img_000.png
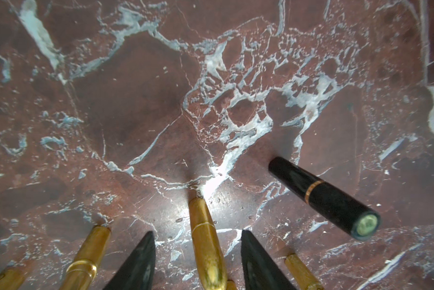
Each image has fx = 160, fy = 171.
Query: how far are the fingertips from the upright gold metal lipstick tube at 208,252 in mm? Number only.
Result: 18
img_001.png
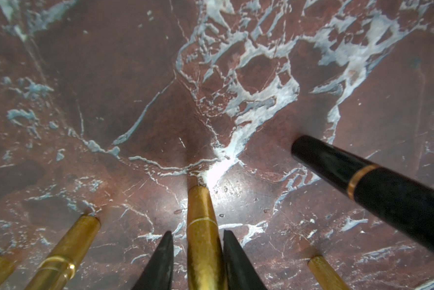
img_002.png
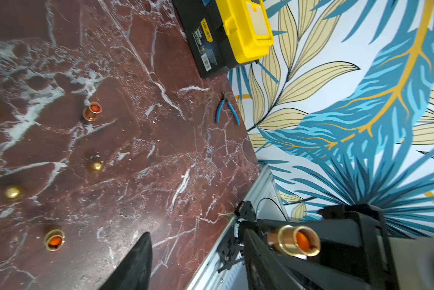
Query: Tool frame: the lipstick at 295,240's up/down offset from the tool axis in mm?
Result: down by 16
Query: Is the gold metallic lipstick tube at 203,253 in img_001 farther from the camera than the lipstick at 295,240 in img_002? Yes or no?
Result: no
